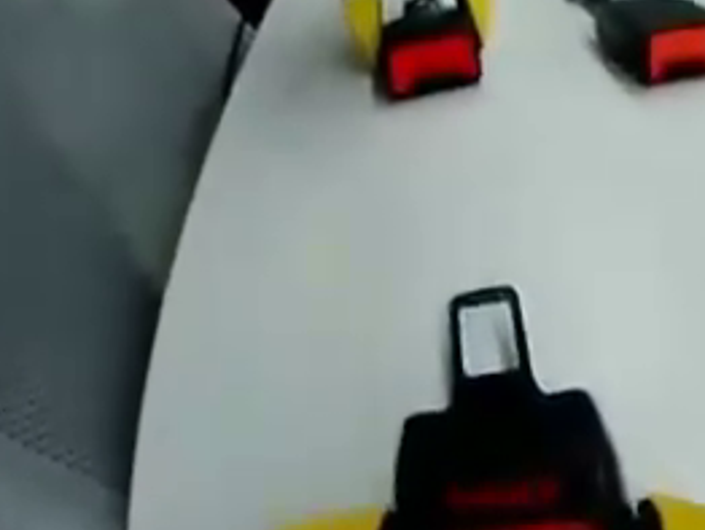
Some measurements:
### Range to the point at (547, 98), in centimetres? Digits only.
24.7

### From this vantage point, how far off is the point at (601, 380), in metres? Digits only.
0.141

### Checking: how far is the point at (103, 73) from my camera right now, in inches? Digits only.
11.6

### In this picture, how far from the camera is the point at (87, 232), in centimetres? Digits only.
24.3

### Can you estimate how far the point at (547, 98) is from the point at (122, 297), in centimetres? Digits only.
21.6

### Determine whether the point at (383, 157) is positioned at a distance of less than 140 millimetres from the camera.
no

